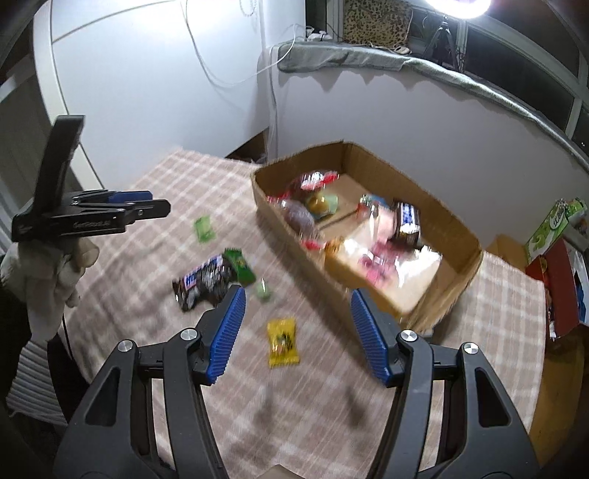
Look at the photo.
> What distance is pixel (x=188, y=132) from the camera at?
51.0 centimetres
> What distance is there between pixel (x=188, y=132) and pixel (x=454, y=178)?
79.7 centimetres
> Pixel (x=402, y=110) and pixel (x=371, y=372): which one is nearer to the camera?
pixel (x=371, y=372)
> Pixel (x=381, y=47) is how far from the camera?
64.7 centimetres
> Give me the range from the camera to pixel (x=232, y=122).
64.0 centimetres
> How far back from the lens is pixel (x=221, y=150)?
65.3 centimetres
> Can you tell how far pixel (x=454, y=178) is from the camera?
57.8 centimetres
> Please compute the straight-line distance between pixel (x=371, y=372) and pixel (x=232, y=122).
72.3 centimetres
